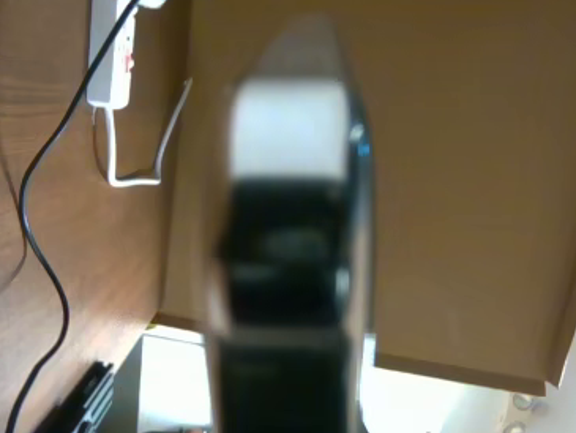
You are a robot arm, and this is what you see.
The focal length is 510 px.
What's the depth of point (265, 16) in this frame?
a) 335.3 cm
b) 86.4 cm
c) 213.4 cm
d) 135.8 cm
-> b) 86.4 cm
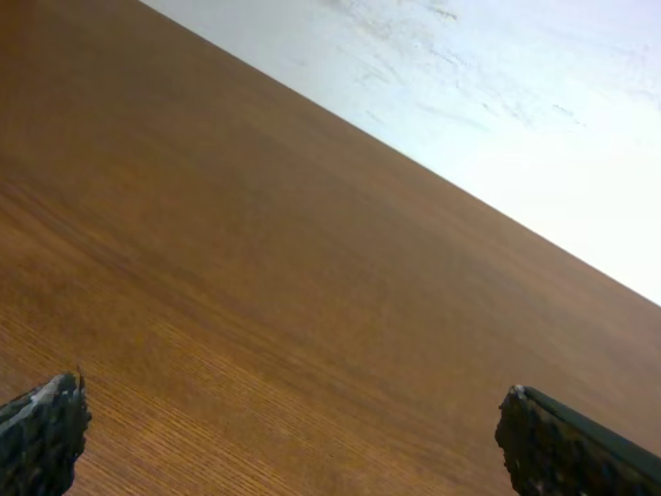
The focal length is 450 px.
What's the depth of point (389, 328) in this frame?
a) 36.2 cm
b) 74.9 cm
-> a) 36.2 cm
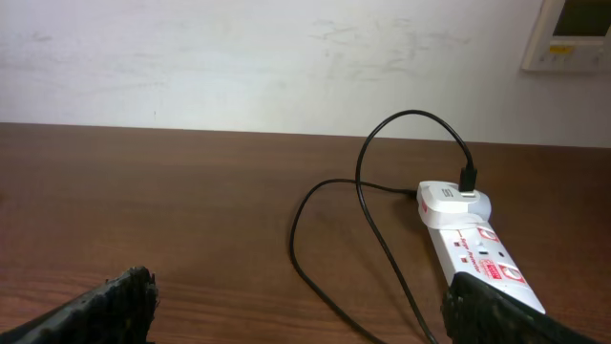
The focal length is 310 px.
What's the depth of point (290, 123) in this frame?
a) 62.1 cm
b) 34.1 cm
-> a) 62.1 cm
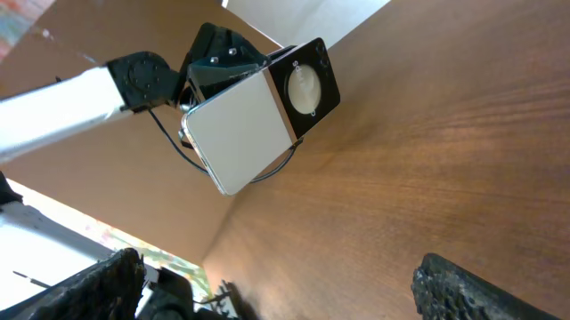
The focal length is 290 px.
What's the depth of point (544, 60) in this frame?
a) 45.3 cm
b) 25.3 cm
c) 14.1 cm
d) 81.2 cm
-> b) 25.3 cm
